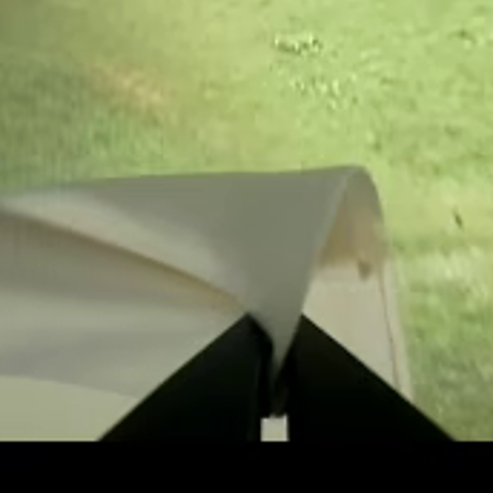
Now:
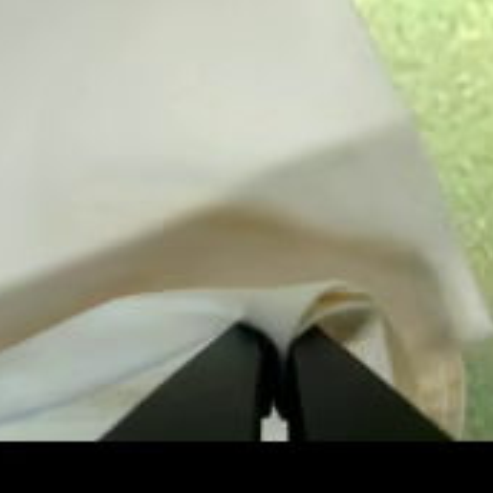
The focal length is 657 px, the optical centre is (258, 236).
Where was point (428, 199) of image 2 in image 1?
[406, 355]
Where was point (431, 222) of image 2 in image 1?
[406, 372]
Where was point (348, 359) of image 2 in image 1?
on the gripper
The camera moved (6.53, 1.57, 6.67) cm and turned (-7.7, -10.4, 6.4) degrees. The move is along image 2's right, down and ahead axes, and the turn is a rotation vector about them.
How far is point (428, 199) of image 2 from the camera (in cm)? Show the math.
Match in image 1: (406, 355)
Lens distortion: small
Without the rotation = (406, 355) rotated by (7.7, 10.4, -6.4) degrees = (543, 245)
Parallax in x = 543 - 428 = 115 px
Pixels from centre = 543 - 258 = 285 px
Depth = (focal length · move right - pixels from centre · move ahead) / parallax = (657 · 6.53 - 285 · 6.67) / 115 = (4290.21 - 1900.95) / 115 = 2389.26 / 115 = 20.8 cm
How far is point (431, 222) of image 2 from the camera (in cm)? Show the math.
Match in image 1: (406, 372)
Lens distortion: small
Without the rotation = (406, 372) rotated by (7.7, 10.4, -6.4) degrees = (544, 262)
Parallax in x = 544 - 431 = 113 px
Pixels from centre = 544 - 258 = 286 px
Depth = (focal length · move right - pixels from centre · move ahead) / parallax = (657 · 6.53 - 286 · 6.67) / 113 = (4290.21 - 1907.62) / 113 = 2382.59 / 113 = 21.1 cm
